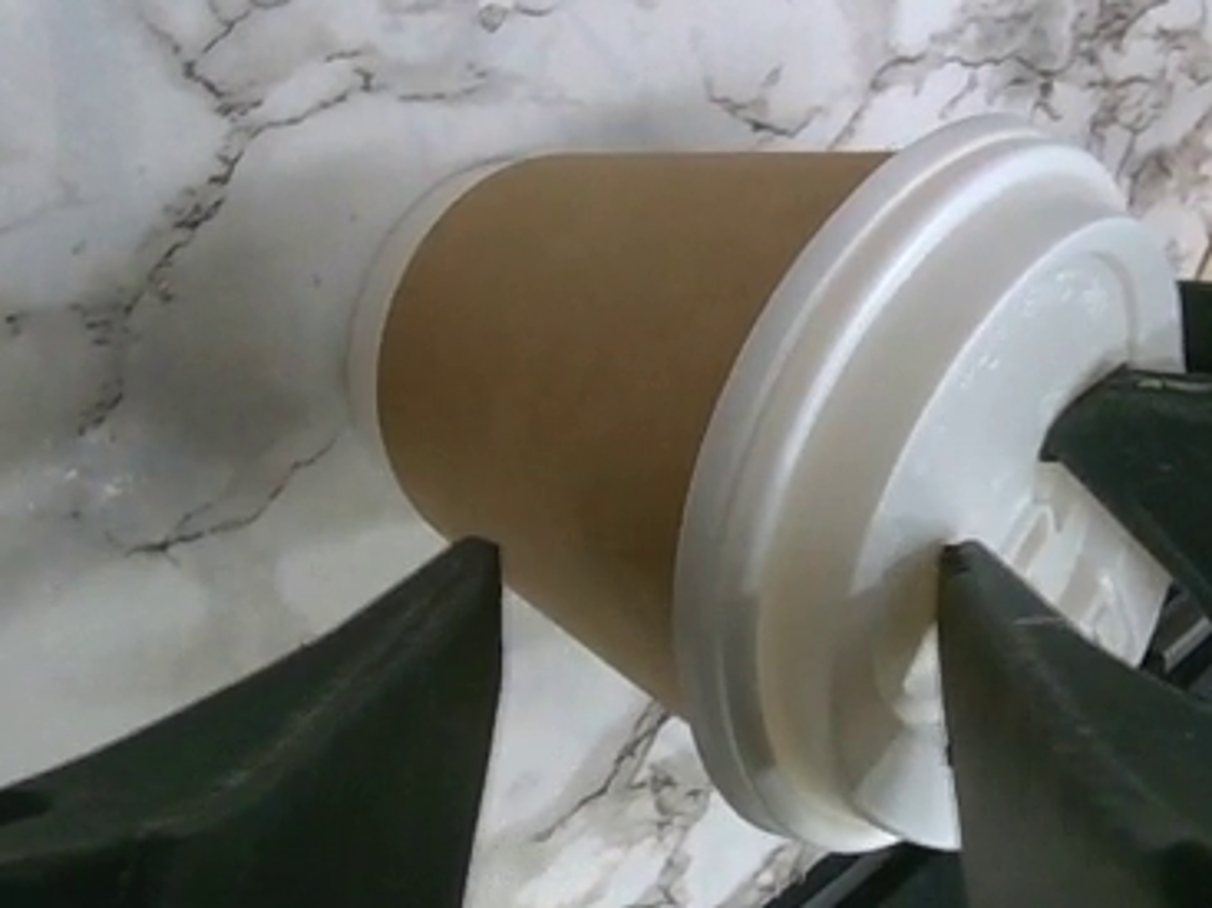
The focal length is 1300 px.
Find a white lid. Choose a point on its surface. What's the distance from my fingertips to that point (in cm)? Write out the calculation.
Where the fingertips would meet: at (716, 575), depth ≈ 14.9 cm
White lid: at (979, 282), depth ≈ 13.4 cm
Forward = object depth - fingertip depth = 13.4 - 14.9 = -1.5 cm
Right of the fingertips ≈ 2.8 cm
Down from the fingertips ≈ -3.2 cm
Distance = √(forward² + right² + down²) = √((-1.5)² + 2.8² + (-3.2)²) = 4.5 cm
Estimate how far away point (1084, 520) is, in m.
0.170
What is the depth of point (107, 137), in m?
0.160
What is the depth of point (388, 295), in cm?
18.9
